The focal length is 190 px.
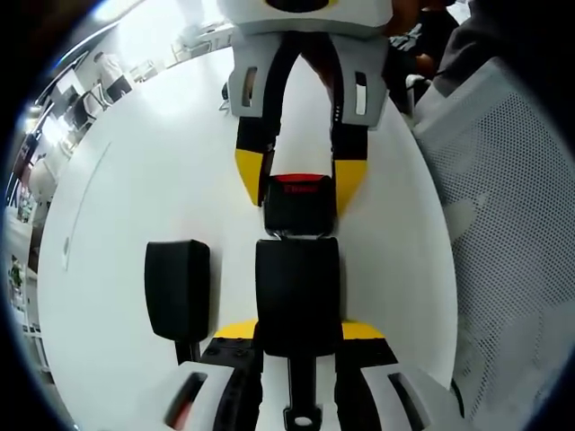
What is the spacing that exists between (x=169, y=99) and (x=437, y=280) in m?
0.47

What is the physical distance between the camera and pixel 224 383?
44 millimetres

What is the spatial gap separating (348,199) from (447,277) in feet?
0.37

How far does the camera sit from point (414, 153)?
0.546 ft

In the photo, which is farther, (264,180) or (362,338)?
(264,180)

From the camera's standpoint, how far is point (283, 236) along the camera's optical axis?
135 millimetres

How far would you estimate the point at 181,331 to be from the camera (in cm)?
9.8

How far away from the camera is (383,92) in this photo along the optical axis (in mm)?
83

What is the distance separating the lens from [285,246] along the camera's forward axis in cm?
10.6

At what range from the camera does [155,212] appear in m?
0.15

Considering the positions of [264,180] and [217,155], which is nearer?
[264,180]

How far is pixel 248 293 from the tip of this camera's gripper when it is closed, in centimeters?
4.1

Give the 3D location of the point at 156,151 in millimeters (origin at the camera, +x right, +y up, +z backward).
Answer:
(-181, 100, -184)

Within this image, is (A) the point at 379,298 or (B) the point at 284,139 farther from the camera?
(B) the point at 284,139

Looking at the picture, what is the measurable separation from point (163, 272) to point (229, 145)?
0.14 metres

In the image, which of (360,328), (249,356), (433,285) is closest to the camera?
(249,356)

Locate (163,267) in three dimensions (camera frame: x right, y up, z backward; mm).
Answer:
(-91, -27, -106)

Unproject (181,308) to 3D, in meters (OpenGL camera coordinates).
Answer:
(-0.076, -0.053, -0.101)

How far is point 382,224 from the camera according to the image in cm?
14.1

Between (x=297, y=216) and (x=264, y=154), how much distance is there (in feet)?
0.16

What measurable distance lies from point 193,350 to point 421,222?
212mm

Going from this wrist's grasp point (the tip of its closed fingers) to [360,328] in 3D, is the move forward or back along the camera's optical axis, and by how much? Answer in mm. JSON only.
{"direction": "back", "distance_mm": 28}

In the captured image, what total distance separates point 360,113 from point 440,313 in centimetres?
16.3

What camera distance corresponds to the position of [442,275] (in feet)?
0.41

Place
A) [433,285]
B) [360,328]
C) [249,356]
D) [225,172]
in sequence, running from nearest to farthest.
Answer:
[249,356] < [360,328] < [433,285] < [225,172]

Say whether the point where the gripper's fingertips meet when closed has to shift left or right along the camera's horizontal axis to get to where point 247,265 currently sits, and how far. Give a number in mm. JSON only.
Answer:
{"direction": "left", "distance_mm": 39}

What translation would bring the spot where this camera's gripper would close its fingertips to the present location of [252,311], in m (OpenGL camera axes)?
(-0.034, 0.001, -0.007)
